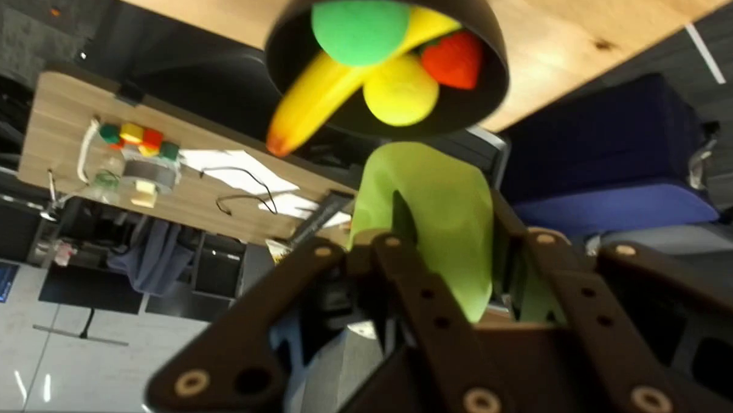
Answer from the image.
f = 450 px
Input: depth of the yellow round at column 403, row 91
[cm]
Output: 33.9 cm
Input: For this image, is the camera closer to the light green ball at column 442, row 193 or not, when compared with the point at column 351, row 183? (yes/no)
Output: yes
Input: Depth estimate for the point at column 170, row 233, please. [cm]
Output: 412.0 cm
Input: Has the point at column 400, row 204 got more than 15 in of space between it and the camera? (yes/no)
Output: no
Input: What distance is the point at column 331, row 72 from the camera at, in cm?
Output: 31.0 cm
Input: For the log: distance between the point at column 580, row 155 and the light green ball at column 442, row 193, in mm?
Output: 1606 mm
